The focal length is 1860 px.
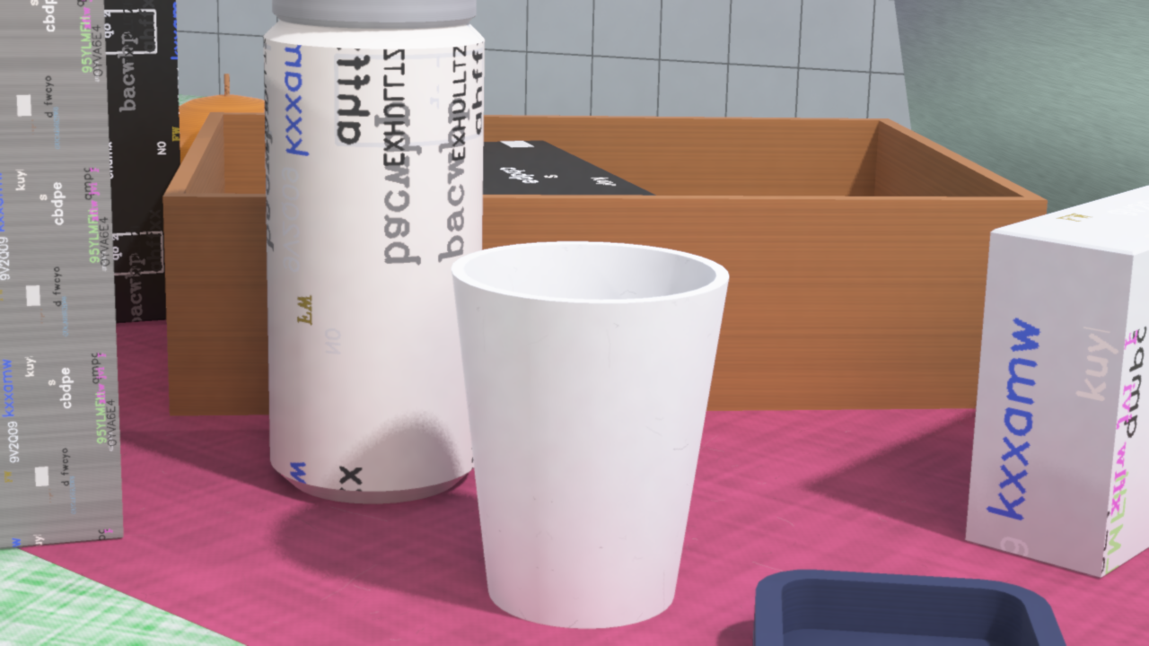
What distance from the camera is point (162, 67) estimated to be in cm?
72.5

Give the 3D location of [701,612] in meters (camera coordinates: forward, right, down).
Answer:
(0.475, 0.032, 0.074)

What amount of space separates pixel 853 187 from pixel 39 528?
44.1 cm

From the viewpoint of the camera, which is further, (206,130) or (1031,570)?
(206,130)

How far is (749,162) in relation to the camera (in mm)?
826

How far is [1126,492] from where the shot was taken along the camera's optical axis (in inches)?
19.90

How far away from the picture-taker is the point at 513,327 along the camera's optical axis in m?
0.440

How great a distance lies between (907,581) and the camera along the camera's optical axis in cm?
45.5

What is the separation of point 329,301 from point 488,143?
26.4cm

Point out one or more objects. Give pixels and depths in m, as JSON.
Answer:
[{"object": "cup", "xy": [585, 420], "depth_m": 0.442}]

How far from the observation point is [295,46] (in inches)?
20.25

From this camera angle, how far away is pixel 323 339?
531mm

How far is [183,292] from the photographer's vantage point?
2.020 ft

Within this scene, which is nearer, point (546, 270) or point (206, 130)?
point (546, 270)

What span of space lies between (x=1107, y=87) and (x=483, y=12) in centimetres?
61.1

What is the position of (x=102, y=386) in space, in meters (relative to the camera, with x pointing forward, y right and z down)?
(0.501, -0.127, 0.017)

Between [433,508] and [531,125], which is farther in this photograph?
[531,125]

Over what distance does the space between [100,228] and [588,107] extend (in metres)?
0.853
